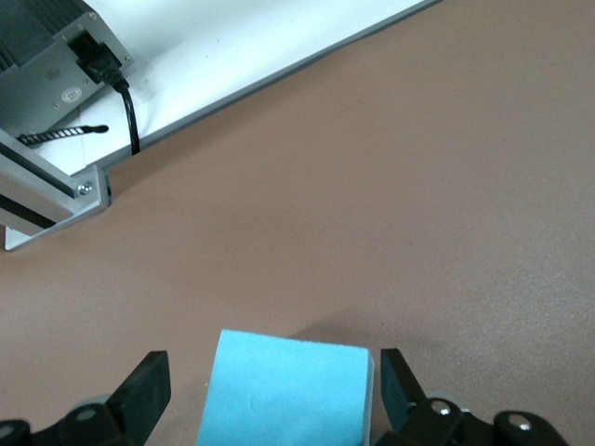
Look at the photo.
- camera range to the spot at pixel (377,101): 25 cm
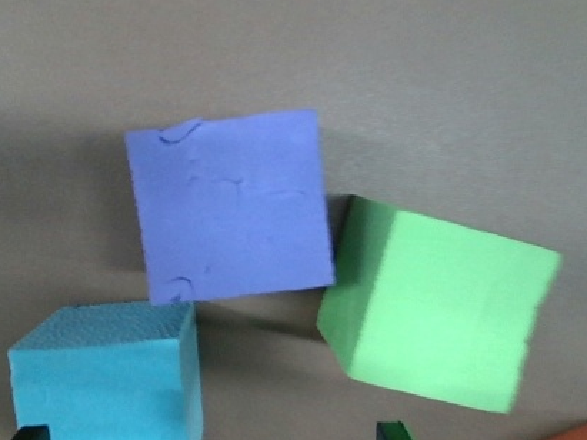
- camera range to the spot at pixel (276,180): 18 cm
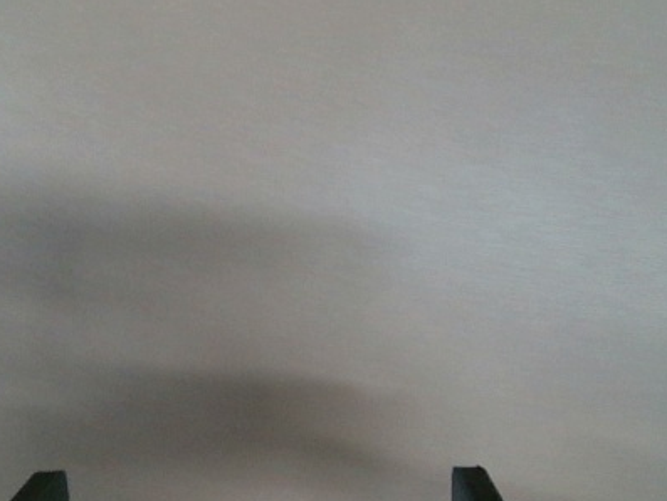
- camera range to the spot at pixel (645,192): 24 cm
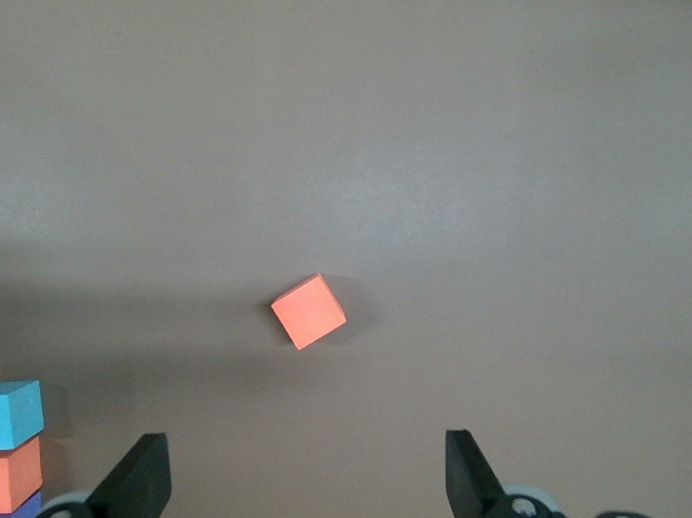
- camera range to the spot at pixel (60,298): 56 cm
